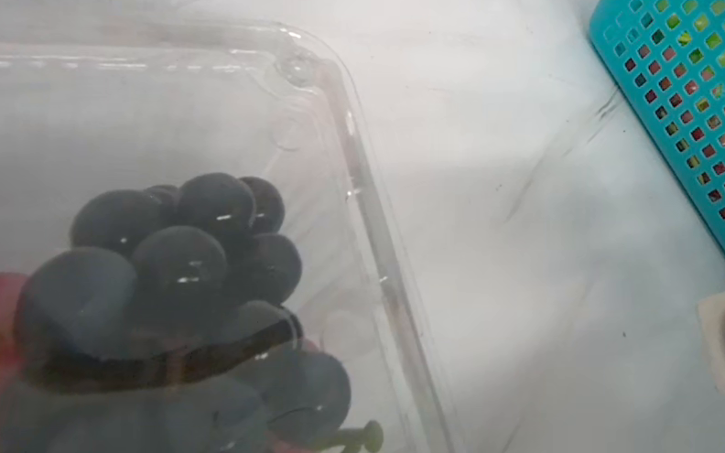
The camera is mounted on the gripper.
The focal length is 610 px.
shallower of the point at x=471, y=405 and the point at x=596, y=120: the point at x=471, y=405
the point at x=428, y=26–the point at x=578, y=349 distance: 156mm
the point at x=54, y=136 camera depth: 210mm
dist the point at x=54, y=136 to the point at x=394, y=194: 106mm
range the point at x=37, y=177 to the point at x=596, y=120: 244mm
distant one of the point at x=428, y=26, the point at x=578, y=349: the point at x=428, y=26
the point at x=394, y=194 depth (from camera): 246mm
